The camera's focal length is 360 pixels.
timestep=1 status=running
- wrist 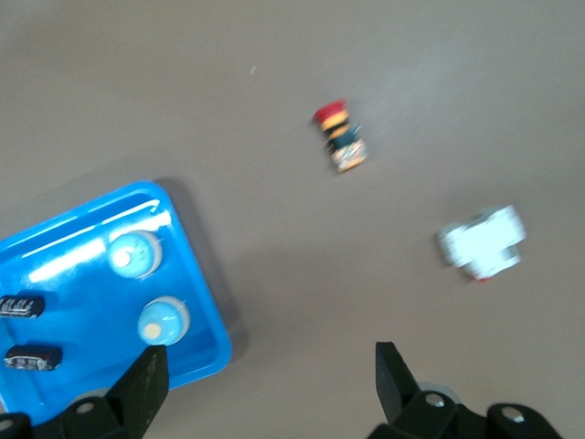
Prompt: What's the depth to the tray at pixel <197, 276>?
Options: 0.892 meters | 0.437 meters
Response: 0.437 meters

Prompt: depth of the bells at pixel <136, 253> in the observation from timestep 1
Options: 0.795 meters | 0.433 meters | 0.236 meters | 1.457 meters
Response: 0.433 meters

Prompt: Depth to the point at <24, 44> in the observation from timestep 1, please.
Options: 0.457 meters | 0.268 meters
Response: 0.457 meters

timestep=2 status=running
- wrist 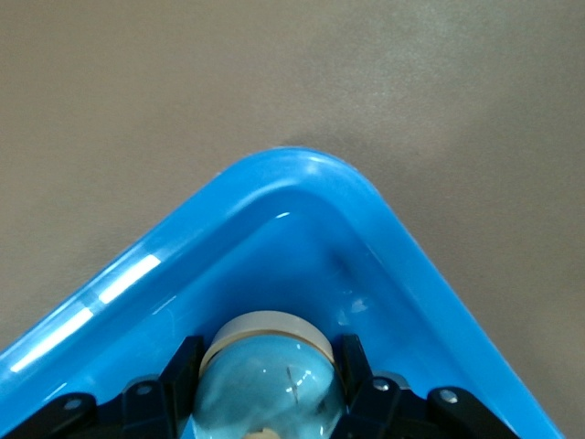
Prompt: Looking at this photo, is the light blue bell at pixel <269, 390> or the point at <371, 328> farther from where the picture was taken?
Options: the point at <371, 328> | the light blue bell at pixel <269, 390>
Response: the point at <371, 328>

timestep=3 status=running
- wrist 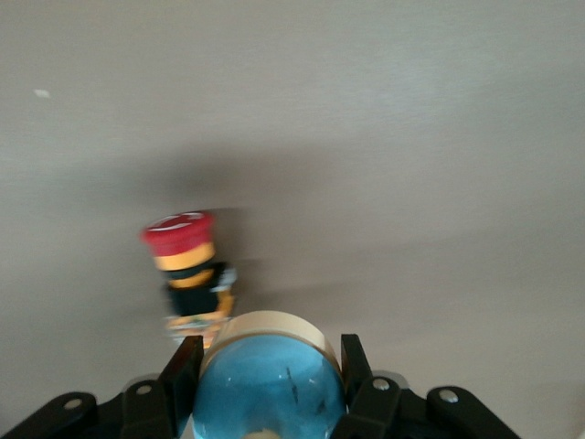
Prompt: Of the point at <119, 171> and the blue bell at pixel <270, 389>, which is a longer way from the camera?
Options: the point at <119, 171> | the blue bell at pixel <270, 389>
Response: the point at <119, 171>

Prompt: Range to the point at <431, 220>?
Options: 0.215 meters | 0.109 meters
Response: 0.215 meters

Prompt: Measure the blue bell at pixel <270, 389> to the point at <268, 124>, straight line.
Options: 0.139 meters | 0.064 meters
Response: 0.139 meters

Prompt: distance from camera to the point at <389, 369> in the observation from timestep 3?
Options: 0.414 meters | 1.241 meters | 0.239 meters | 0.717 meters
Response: 0.239 meters

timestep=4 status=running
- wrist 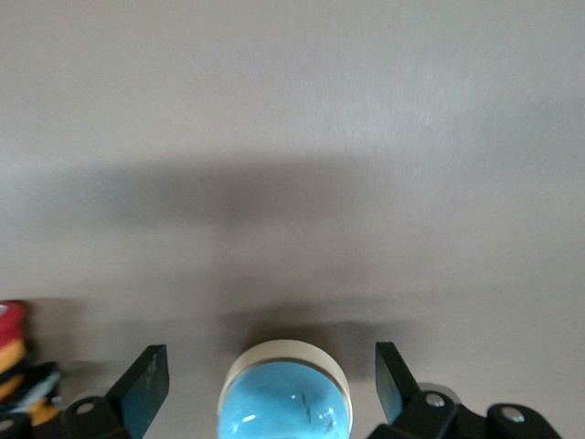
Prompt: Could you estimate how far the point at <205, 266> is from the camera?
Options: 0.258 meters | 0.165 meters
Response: 0.165 meters

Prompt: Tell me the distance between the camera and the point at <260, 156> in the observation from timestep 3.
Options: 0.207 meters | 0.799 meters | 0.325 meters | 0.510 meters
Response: 0.207 meters

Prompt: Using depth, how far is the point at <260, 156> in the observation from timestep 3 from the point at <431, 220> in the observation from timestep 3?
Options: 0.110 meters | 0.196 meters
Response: 0.110 meters

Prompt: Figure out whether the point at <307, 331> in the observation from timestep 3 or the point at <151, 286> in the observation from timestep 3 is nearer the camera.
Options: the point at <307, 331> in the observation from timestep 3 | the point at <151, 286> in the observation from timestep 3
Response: the point at <307, 331> in the observation from timestep 3

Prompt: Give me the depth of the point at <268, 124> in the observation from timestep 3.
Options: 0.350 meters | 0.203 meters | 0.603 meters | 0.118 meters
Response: 0.203 meters

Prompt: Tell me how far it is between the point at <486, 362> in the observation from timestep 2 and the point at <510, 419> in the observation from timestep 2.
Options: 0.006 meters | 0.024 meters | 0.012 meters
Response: 0.024 meters

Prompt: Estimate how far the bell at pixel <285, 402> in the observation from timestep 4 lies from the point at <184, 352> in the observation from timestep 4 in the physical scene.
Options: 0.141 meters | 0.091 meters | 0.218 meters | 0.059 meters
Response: 0.059 meters

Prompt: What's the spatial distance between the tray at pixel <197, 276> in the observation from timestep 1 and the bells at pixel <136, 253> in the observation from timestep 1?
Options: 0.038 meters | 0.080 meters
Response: 0.080 meters

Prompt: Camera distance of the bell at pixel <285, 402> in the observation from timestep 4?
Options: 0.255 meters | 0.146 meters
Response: 0.146 meters

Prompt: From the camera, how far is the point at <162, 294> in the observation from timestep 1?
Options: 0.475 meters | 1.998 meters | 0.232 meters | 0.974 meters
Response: 0.475 meters

